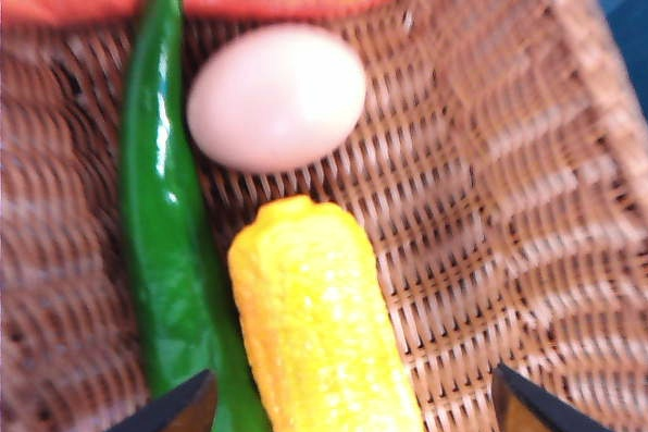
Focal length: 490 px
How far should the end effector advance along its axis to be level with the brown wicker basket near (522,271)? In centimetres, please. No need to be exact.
8cm

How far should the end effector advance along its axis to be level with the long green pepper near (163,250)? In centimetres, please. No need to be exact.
4cm

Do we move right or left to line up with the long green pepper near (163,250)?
left

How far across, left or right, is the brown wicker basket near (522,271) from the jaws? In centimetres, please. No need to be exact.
right 7cm

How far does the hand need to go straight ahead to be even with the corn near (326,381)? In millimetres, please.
17mm

